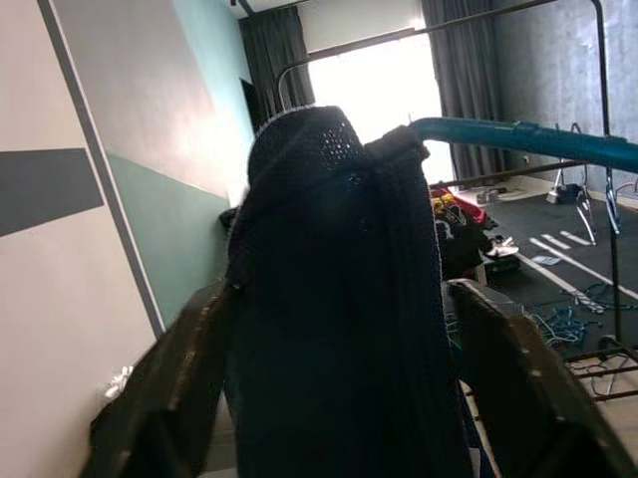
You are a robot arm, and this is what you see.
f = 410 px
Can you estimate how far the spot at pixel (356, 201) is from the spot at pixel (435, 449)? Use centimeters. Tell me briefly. Between the spot at pixel (435, 449) and the spot at pixel (356, 201), the distance is 6.4 centimeters.
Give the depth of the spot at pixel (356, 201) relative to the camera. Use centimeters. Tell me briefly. The estimated depth of the spot at pixel (356, 201) from the camera is 9.3 centimeters.
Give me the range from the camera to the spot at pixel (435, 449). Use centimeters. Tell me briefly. The spot at pixel (435, 449) is at a depth of 9.9 centimeters.
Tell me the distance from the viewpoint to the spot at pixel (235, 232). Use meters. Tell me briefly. In this image, the depth of the spot at pixel (235, 232) is roughly 0.107 meters.
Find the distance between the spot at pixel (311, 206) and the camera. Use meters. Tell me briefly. The spot at pixel (311, 206) lies at roughly 0.095 meters from the camera.
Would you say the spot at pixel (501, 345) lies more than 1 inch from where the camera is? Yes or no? yes
